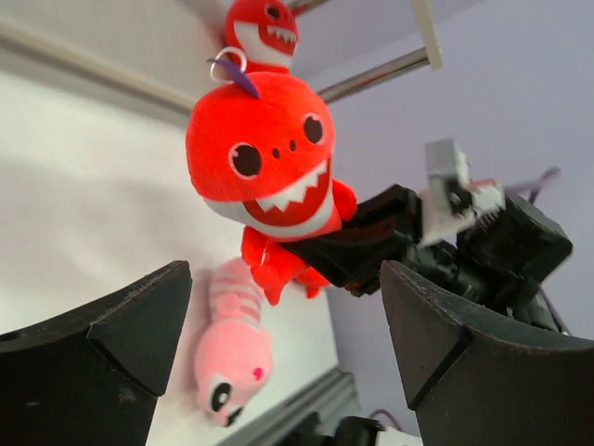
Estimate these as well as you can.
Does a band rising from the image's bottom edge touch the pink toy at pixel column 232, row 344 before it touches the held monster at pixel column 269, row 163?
yes
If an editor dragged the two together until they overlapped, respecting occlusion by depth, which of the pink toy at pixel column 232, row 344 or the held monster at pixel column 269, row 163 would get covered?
the pink toy
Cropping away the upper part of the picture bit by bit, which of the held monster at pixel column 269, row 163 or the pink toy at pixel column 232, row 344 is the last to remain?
the pink toy
